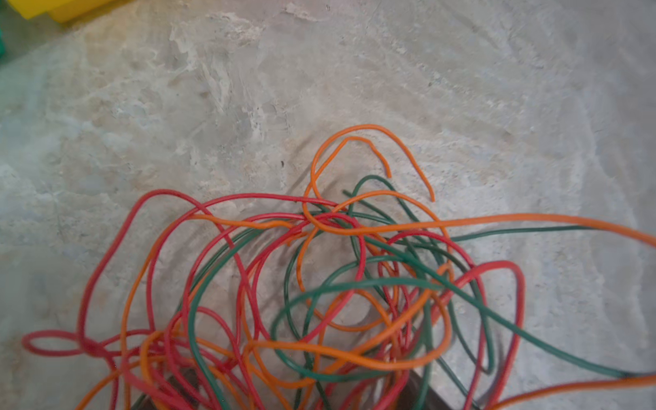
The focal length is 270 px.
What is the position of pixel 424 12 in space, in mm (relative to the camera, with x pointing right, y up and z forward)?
(59, 112, 187)

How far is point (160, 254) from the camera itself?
0.11m

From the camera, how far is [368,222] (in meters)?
0.13

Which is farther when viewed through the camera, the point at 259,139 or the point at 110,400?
the point at 259,139

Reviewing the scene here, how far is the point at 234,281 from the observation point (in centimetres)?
11.0

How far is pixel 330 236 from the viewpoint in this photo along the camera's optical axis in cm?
12.5

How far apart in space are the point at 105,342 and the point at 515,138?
217 mm

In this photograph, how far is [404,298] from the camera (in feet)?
0.38

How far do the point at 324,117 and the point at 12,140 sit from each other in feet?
0.49

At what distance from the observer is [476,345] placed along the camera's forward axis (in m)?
0.12

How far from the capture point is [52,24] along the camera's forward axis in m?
0.13

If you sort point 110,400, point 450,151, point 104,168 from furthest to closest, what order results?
point 450,151, point 104,168, point 110,400

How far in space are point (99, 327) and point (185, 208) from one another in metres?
0.06

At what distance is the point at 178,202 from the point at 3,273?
0.237 ft

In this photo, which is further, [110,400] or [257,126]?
[257,126]

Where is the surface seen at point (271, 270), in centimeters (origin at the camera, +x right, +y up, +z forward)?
(-2.5, -2.7, 11.5)

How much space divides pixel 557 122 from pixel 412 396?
0.561 feet

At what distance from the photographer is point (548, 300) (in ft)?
0.44

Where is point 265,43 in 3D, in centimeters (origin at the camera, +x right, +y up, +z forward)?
(-3.7, 8.5, 15.6)

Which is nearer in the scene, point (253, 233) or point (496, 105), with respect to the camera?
point (253, 233)

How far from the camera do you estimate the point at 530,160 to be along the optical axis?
161 mm

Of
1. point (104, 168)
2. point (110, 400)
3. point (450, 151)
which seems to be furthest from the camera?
point (450, 151)

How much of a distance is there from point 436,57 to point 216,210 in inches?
5.98
